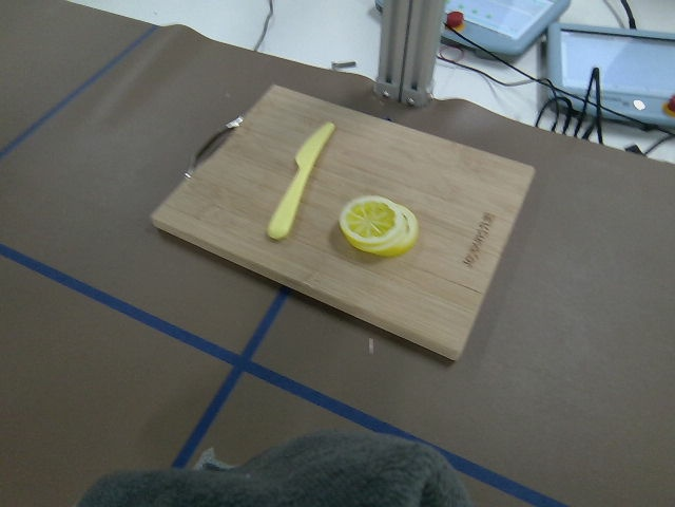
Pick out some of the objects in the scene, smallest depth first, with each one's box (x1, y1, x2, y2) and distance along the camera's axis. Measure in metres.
- lemon slice: [340, 195, 419, 257]; 0.455 m
- yellow knife: [267, 123, 335, 240]; 0.473 m
- wooden cutting board: [152, 87, 534, 359]; 0.492 m

